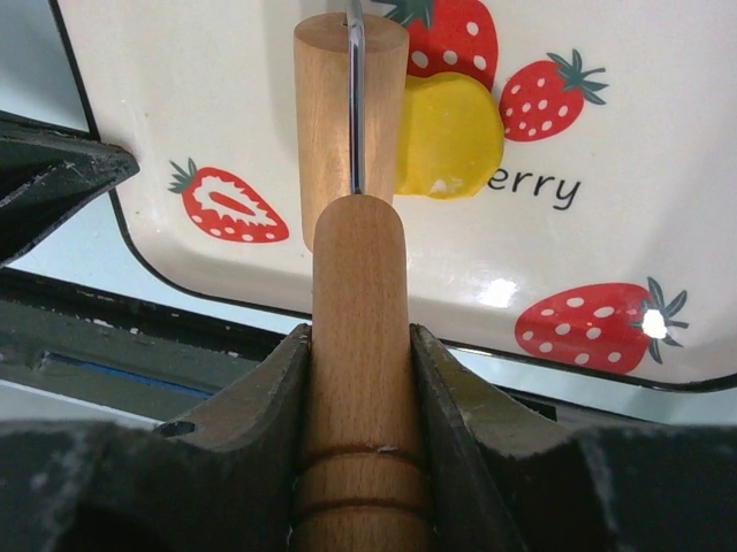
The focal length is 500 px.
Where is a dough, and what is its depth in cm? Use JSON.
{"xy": [454, 136], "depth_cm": 20.6}
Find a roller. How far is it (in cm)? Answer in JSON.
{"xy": [328, 138], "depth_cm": 17.7}
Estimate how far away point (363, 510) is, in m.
0.09
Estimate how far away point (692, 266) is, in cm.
23.6
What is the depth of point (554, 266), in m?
0.25
